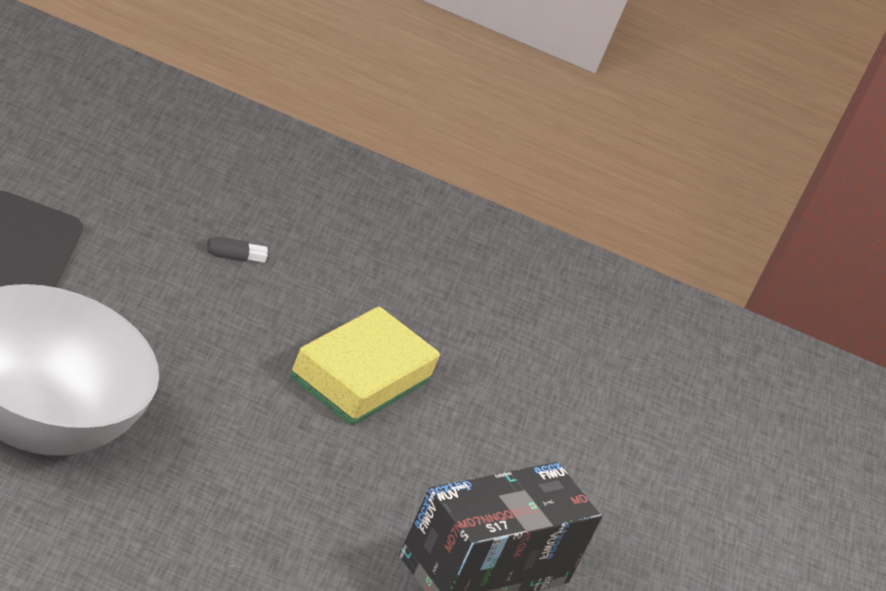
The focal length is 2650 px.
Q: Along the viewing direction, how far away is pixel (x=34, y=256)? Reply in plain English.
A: It's roughly 1.97m from the lens.
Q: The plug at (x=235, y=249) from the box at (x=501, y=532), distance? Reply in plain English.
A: Somewhere around 0.38m.
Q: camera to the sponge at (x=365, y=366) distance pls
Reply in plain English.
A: It's roughly 1.97m from the lens.
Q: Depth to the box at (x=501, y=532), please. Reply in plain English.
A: The depth is 1.81m.
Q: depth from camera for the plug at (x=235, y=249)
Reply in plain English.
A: Roughly 2.06m from the viewpoint.
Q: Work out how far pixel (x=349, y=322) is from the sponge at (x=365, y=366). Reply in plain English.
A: ~0.05m
